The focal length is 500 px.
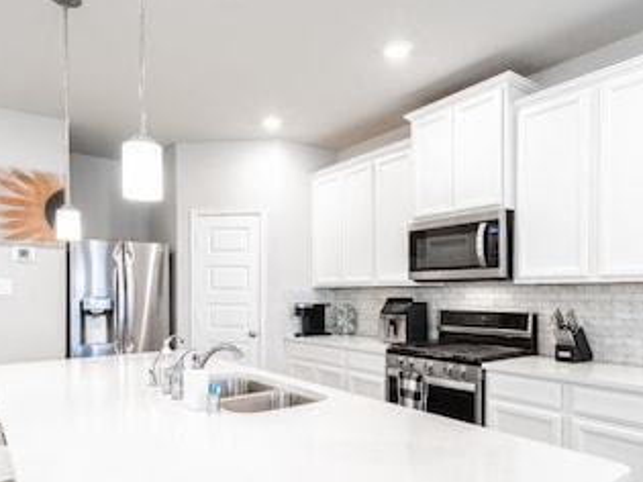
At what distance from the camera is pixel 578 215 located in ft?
8.98

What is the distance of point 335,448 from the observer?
1.33 meters

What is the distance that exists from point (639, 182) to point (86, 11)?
287 cm

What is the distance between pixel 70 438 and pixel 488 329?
2720mm

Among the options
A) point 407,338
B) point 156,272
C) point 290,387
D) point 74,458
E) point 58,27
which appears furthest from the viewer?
point 156,272

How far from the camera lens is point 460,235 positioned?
324 centimetres

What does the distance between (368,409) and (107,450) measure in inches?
34.5

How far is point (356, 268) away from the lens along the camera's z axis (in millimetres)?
4278

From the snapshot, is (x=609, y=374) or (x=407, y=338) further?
(x=407, y=338)

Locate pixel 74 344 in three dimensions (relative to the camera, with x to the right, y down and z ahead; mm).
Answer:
(-2038, 876, 4069)

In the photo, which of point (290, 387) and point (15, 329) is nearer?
point (290, 387)

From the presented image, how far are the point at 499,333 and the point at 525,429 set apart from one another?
90 cm

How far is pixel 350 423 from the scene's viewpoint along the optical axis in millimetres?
1576

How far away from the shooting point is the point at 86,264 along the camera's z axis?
13.8ft

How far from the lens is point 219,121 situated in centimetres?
430

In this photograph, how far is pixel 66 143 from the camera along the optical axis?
13.0 feet

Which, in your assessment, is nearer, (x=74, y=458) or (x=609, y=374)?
(x=74, y=458)

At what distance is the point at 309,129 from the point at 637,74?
8.43ft

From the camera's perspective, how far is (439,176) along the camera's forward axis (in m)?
3.46

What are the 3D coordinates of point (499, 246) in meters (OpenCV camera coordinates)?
(1.05, 0.05, 3.00)

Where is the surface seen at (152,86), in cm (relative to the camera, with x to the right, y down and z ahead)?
(-115, -102, 357)

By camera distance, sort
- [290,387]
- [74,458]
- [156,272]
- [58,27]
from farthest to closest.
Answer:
[156,272] → [58,27] → [290,387] → [74,458]

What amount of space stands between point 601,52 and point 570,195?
91 cm
